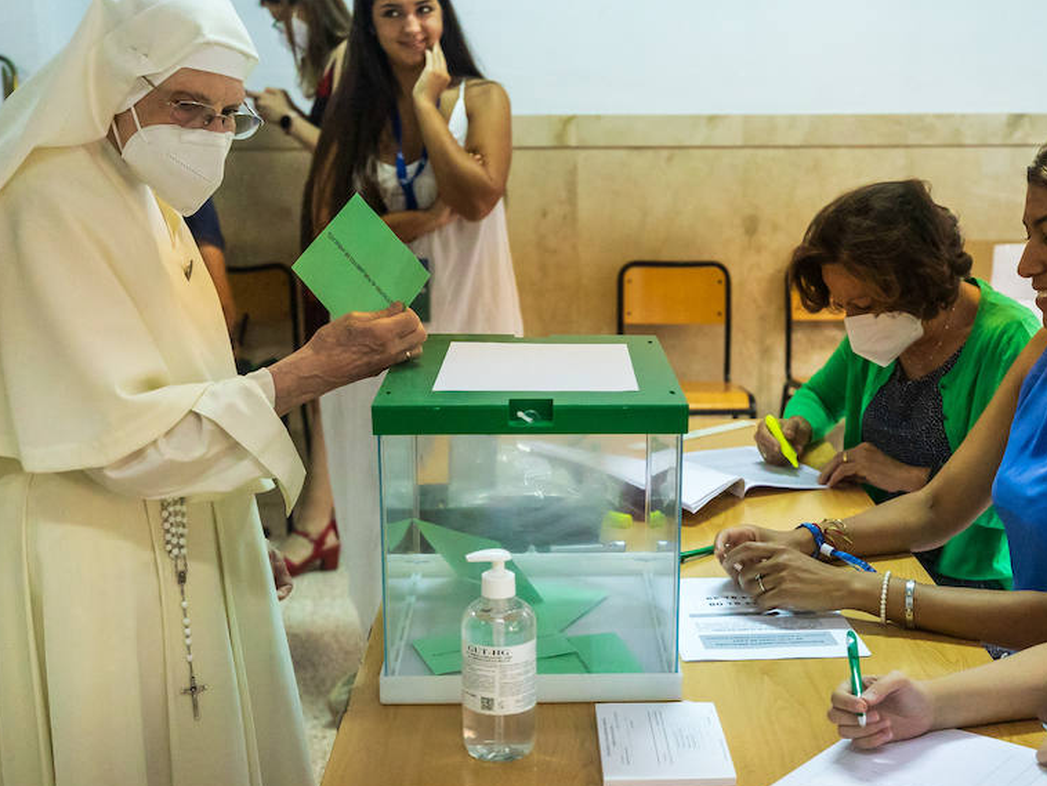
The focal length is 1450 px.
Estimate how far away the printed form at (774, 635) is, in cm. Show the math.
Opposite edges: (679, 624), (849, 624)
Actual span ≈ 23.3 cm
Span in the image = 849 − 679 = 170 px
Distance = focal length × actual span ÷ span in the image = 1450 × 23.3 ÷ 170 = 198.7 cm
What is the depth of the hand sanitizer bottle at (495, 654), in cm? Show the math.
Opposite edges: (499, 548), (499, 762)
Actual span ≈ 22.6 cm
Span in the image = 762 − 548 = 214 px
Distance = focal length × actual span ÷ span in the image = 1450 × 22.6 ÷ 214 = 153.1 cm
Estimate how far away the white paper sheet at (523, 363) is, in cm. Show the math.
Opposite edges: (439, 367), (634, 367)
Actual span ≈ 24.8 cm
Span in the image = 634 − 439 = 195 px
Distance = focal length × actual span ÷ span in the image = 1450 × 24.8 ÷ 195 = 184.4 cm
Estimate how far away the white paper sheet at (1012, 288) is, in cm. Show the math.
Opposite edges: (1020, 242), (1040, 324)
Actual span ≈ 29.4 cm
Span in the image = √((1040 − 1020)² + (324 − 242)²) = 84 px
Distance = focal length × actual span ÷ span in the image = 1450 × 29.4 ÷ 84 = 507.5 cm
